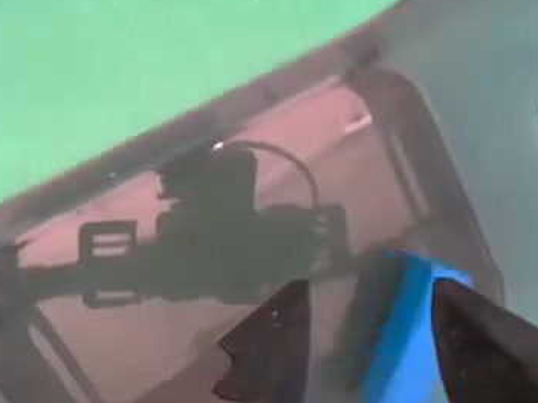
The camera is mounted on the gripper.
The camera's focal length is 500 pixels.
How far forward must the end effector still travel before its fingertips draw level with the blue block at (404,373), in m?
around 0.046 metres
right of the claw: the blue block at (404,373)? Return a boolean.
true
